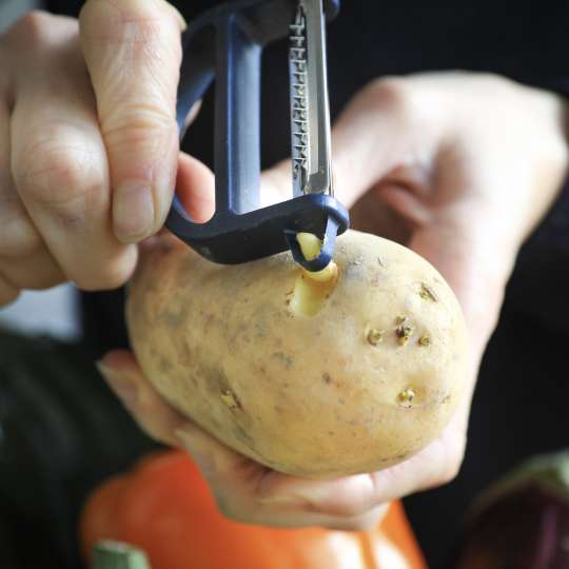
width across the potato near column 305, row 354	66mm
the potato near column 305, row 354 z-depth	302mm
